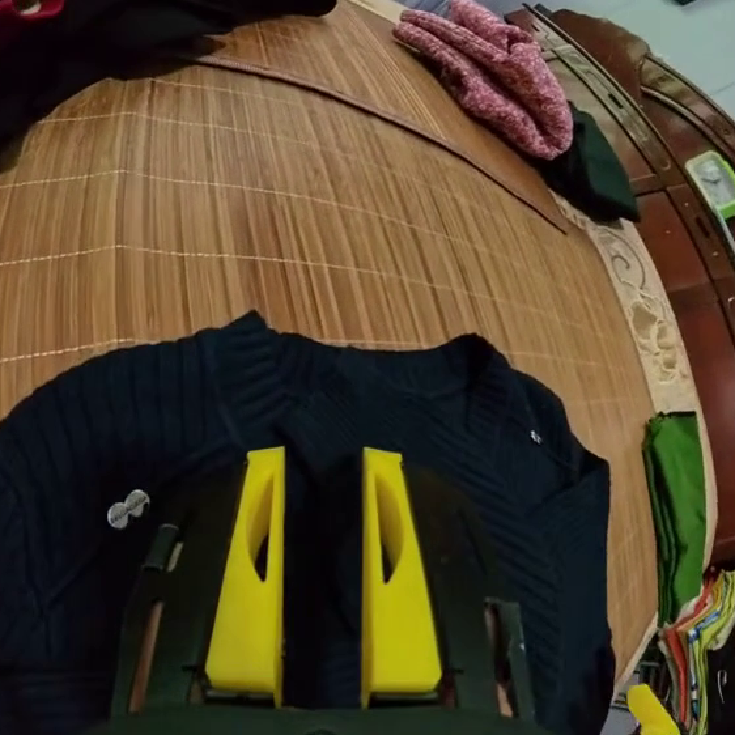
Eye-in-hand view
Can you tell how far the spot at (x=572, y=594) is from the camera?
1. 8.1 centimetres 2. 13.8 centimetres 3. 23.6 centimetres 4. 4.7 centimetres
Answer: 3
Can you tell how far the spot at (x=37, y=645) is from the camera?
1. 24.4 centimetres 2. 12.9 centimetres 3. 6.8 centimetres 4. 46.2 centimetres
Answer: 3
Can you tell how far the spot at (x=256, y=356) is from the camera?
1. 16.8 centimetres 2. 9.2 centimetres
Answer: 1
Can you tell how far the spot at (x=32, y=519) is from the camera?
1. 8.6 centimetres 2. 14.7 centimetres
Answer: 1
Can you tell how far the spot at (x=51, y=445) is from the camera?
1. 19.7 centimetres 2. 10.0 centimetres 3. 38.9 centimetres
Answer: 2
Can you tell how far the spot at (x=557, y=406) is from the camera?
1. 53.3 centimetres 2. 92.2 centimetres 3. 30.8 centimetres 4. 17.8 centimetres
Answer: 3
